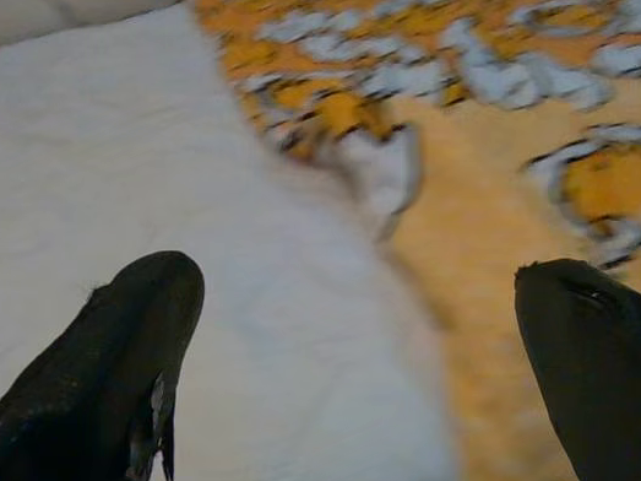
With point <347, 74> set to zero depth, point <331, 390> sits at -0.36 m.
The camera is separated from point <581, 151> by 0.48 m.
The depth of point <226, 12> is 0.99 m.
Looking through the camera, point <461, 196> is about 0.38 m away.
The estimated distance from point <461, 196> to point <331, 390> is 0.17 m.
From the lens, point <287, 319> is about 0.39 m away.
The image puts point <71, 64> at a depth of 0.88 m.
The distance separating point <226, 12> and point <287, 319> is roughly 0.81 m.
